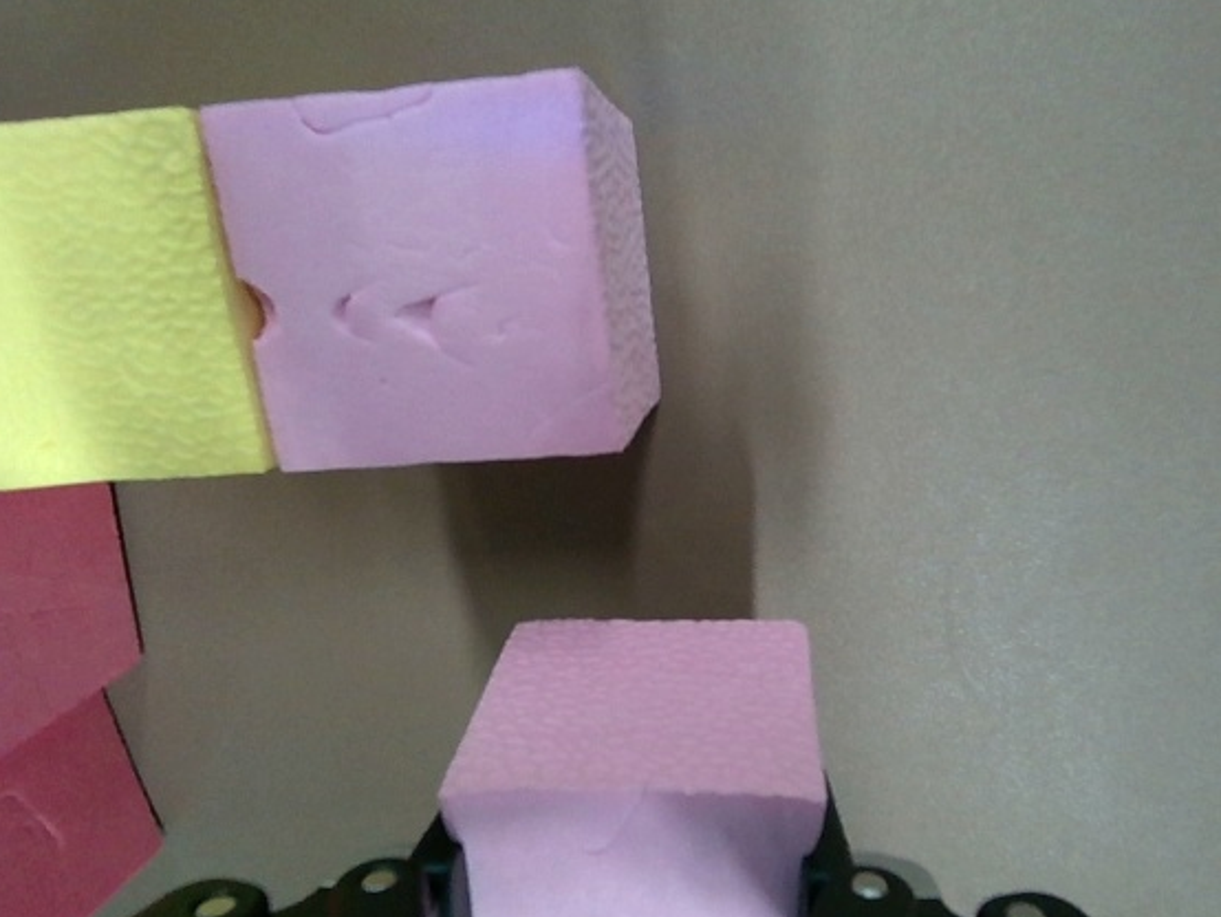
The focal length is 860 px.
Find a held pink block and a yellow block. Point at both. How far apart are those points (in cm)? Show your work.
Held pink block: at (633, 836), depth ≈ 12.1 cm
Yellow block: at (113, 294), depth ≈ 14.0 cm
Offset across the image ≈ 12.0 cm
Depth offset = 14.0 − 12.1 = 1.9 cm
Straight-line distance = √(offset across the image² + depth offset²) = √(12.0² + 1.9²) = 12.1 cm
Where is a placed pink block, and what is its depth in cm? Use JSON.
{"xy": [430, 276], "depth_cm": 13.8}
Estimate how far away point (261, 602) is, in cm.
22.3
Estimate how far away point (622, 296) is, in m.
0.156
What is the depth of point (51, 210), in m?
0.136
